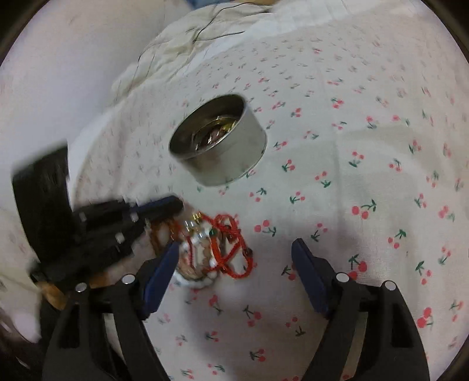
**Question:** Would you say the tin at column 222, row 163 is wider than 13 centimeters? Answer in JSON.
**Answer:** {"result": false}

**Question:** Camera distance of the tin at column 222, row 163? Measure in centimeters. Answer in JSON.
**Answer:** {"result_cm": 16.3}

